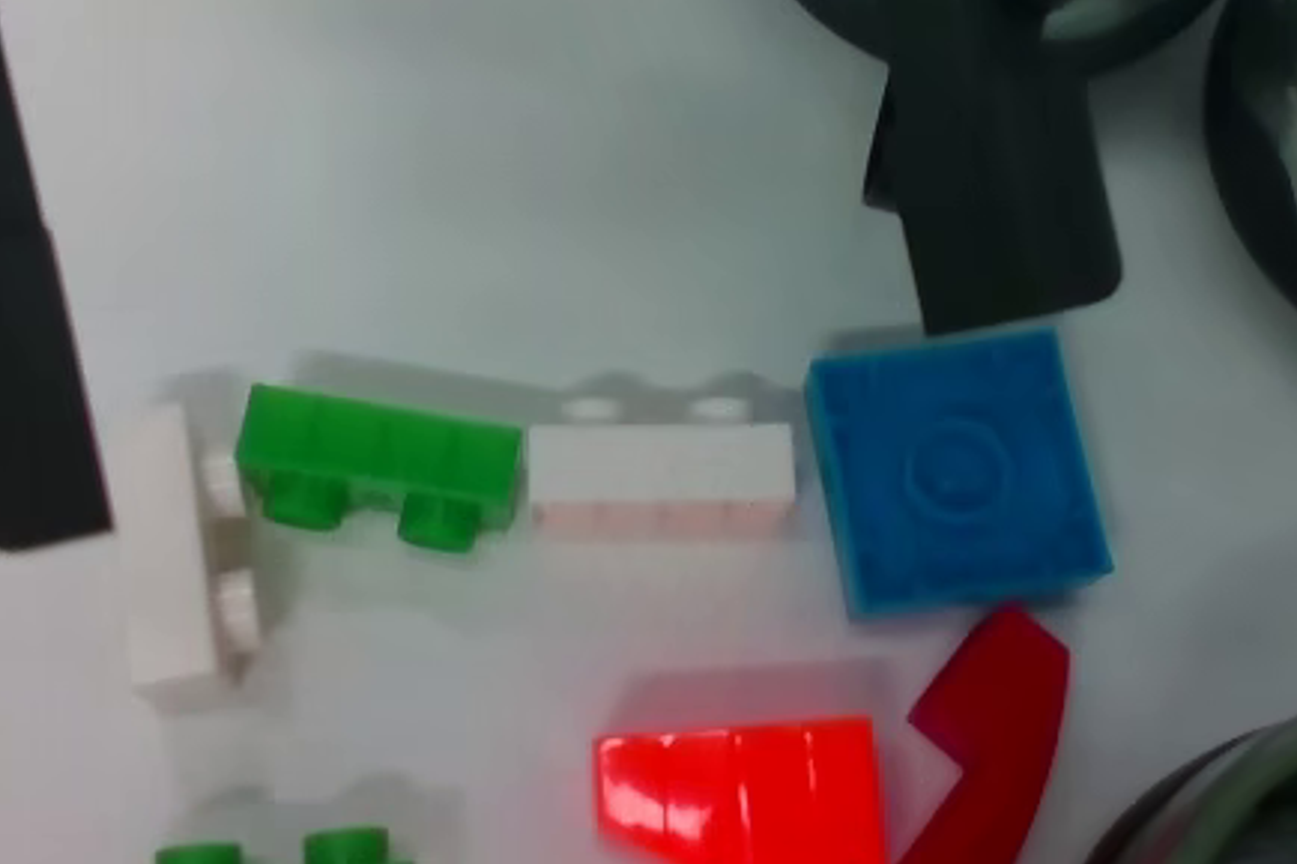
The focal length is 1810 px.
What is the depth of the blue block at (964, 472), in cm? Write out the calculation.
Actual size ≈ 3.3 cm
Opposite edges: (826, 496), (1083, 453)
Size in pixels = sqrt((1083 - 826)^2 + (496 - 453)^2) = 261 px
Distance = focal length * actual size / size in pixels = 1810 * 3.3 / 261 = 22.9 cm
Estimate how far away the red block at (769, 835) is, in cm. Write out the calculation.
Actual size ≈ 2.7 cm
Opposite edges: (642, 845), (883, 827)
Size in pixels = sqrt((883 - 642)^2 + (845 - 827)^2) = 242 px
Distance = focal length * actual size / size in pixels = 1810 * 2.7 / 242 = 20.2 cm
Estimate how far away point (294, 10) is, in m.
0.244
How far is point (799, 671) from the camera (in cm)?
22.0
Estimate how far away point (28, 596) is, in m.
0.213
